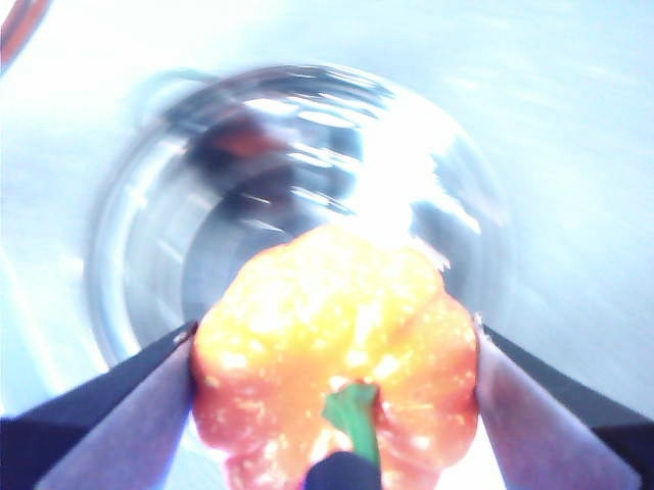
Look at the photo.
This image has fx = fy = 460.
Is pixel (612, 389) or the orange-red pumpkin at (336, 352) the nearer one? Closer: the orange-red pumpkin at (336, 352)
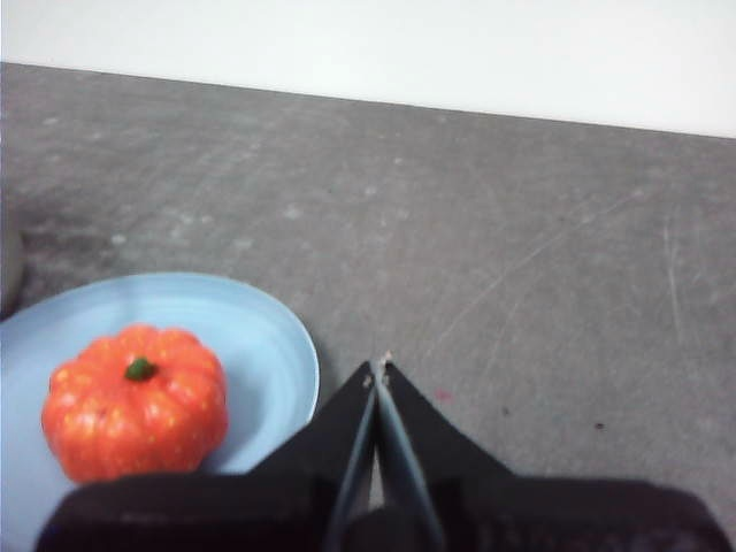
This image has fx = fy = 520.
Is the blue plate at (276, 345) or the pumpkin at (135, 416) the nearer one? Closer: the pumpkin
